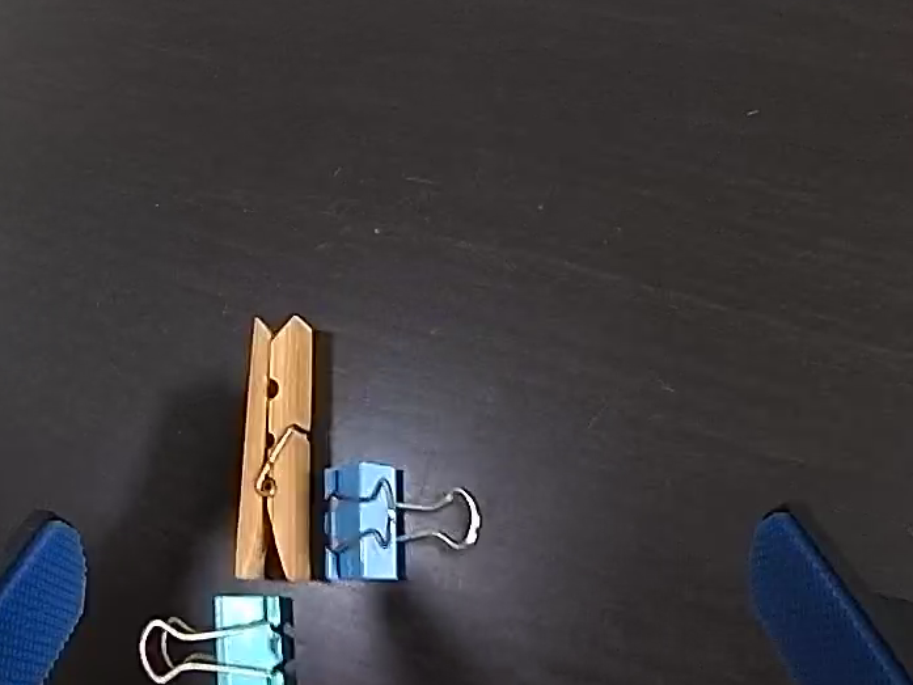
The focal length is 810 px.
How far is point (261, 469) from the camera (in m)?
0.172
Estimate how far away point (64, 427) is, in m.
0.205
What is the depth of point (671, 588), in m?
0.152
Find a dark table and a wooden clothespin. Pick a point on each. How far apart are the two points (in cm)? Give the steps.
Dark table: pixel (673, 72), depth ≈ 19.0 cm
Wooden clothespin: pixel (279, 445), depth ≈ 17.3 cm
Gap in the image plane ≈ 13.0 cm
Depth gap = 19.0 − 17.3 = 1.7 cm
Distance = √(gap in the image plane² + depth gap²) = √(13.0² + 1.7²) = 13.1 cm
